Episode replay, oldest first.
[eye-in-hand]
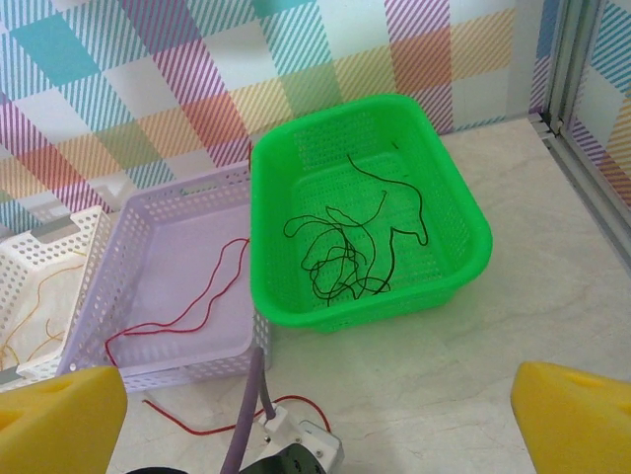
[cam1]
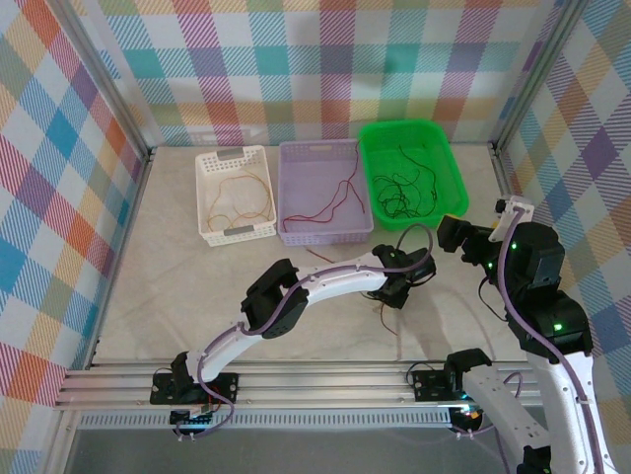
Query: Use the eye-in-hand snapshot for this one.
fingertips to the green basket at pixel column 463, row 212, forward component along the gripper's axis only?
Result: 12.9 inches
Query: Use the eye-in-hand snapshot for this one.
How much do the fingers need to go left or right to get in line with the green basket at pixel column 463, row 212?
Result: Right by 6.5 inches
